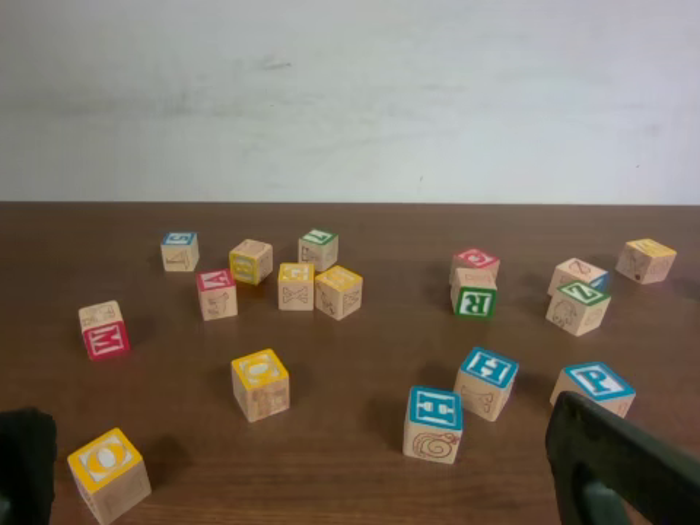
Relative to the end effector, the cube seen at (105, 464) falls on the left.
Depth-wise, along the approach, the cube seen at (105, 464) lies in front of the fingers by 108 millimetres.
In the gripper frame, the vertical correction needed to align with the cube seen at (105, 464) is 136 millimetres down.
